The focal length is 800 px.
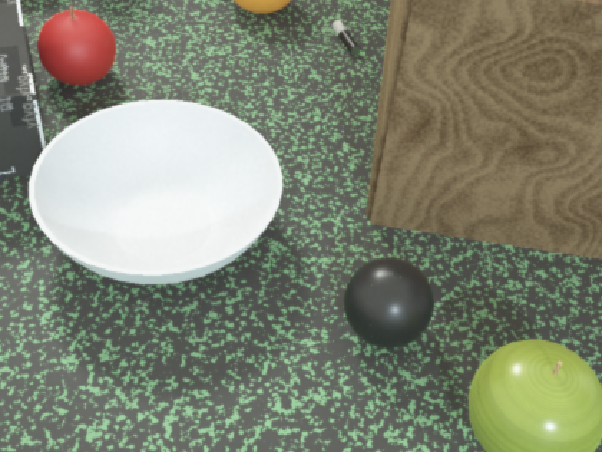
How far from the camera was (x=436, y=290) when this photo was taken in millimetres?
550

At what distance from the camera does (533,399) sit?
42.1 cm

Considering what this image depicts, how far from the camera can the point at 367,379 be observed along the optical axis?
1.638ft

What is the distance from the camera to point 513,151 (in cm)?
51.9

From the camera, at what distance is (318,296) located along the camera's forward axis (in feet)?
1.77

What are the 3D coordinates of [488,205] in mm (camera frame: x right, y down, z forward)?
(131, -14, 558)

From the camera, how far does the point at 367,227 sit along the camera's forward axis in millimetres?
586

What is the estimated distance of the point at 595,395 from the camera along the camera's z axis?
0.43 m

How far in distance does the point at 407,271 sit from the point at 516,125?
0.12 m

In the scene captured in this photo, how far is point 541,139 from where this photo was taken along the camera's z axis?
509 millimetres

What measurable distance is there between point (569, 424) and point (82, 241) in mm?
323

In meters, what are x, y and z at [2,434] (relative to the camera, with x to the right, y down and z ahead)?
(-0.167, 0.116, 0.460)

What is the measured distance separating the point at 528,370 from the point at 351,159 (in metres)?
0.26

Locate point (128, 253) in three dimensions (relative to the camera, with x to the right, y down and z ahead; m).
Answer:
(-0.116, 0.018, 0.549)

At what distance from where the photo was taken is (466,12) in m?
0.45
